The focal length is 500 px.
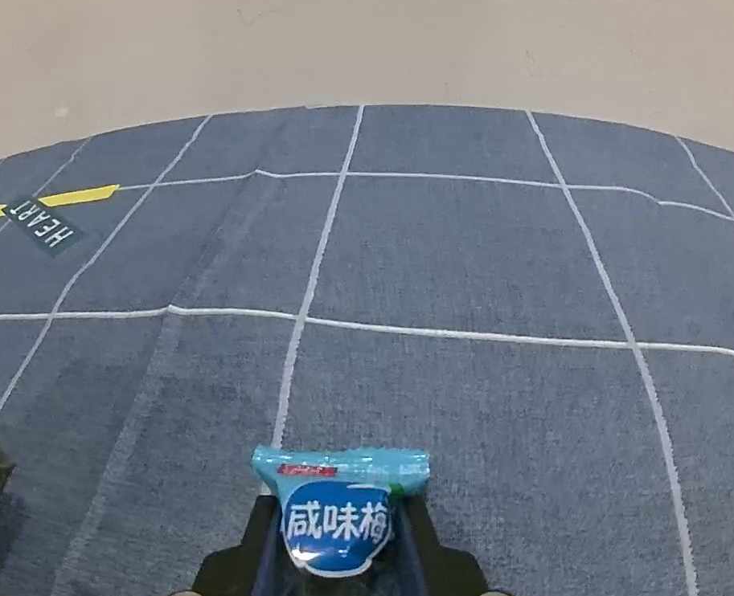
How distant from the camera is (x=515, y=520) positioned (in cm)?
11.9

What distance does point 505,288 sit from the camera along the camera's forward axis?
0.194 m

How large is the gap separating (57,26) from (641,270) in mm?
477

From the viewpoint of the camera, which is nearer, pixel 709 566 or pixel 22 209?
pixel 709 566

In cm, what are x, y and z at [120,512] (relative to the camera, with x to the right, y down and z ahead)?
(-7.3, 6.2, 12.4)

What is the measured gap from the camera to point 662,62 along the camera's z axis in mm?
304

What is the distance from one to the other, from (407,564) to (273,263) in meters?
0.151

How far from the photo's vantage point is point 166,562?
4.40 inches

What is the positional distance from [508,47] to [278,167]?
19.6 cm

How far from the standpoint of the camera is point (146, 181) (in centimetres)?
29.9

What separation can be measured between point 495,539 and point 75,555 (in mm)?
121

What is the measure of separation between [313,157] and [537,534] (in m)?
0.250

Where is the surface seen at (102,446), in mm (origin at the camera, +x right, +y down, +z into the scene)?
(-89, 47, 143)

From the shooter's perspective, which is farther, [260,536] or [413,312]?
[413,312]

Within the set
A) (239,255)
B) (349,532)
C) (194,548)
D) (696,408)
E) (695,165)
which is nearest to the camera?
(349,532)

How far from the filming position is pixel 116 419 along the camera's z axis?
15.1 centimetres

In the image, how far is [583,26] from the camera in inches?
11.95

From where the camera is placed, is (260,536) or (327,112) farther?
(327,112)

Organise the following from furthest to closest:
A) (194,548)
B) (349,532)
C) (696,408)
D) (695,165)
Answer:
(695,165)
(696,408)
(194,548)
(349,532)

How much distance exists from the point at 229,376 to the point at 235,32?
30.2 centimetres

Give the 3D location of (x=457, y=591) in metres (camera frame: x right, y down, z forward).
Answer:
(0.017, 0.050, 0.074)

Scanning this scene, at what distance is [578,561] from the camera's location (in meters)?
0.108

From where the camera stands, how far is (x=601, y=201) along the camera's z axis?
9.86 inches
